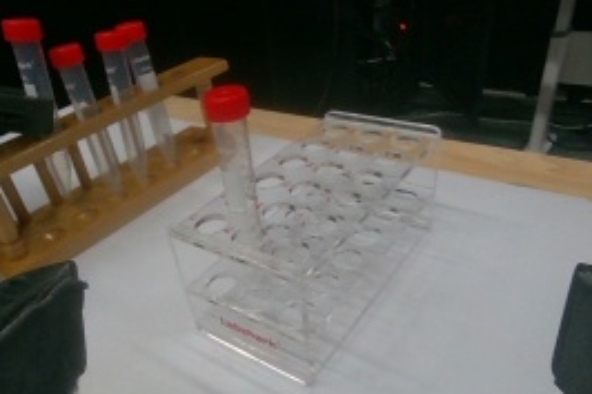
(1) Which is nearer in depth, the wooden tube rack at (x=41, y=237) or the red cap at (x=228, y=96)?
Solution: Looks like the red cap.
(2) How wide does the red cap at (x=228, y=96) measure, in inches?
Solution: Somewhere near 0.8in.
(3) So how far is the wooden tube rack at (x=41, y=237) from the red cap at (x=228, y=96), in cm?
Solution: 21.3cm
